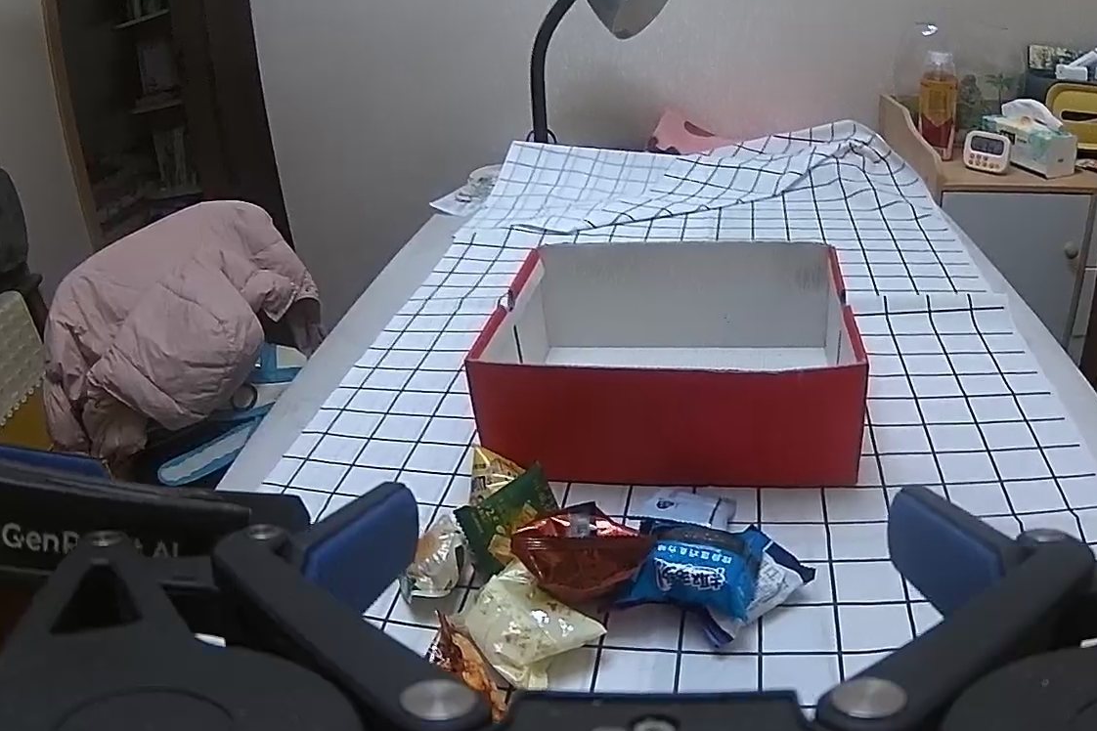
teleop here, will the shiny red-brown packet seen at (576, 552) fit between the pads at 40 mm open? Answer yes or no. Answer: No
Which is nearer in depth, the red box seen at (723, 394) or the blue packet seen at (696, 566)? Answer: The blue packet
